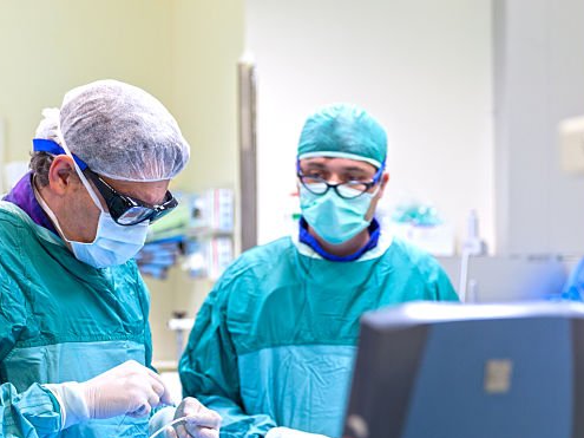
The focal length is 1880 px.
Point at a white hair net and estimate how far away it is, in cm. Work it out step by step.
Location: (117, 132)
Edge pixels: (46, 109), (188, 156)
Size in pixels = sqrt((188 - 46)^2 + (156 - 109)^2) = 150 px
Actual size: about 25.7 cm
Distance = focal length * actual size / size in pixels = 1880 * 25.7 / 150 = 322.1 cm
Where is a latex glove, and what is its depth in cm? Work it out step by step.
Location: (111, 394)
Edge pixels: (59, 403), (165, 387)
Size in pixels = sqrt((165 - 59)^2 + (403 - 387)^2) = 107 px
Actual size: about 18.0 cm
Distance = focal length * actual size / size in pixels = 1880 * 18.0 / 107 = 316.3 cm
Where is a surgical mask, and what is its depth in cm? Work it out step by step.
Location: (105, 235)
Edge pixels: (43, 204), (132, 256)
Size in pixels = sqrt((132 - 43)^2 + (256 - 204)^2) = 103 px
Actual size: about 18.1 cm
Distance = focal length * actual size / size in pixels = 1880 * 18.1 / 103 = 330.4 cm
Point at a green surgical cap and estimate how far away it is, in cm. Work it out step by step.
Location: (343, 135)
Edge pixels: (301, 131), (386, 139)
Size in pixels = sqrt((386 - 301)^2 + (139 - 131)^2) = 85 px
Actual size: about 16.4 cm
Distance = focal length * actual size / size in pixels = 1880 * 16.4 / 85 = 362.7 cm
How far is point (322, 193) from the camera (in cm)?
360.8
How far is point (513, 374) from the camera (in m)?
2.04
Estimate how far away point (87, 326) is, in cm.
330.8
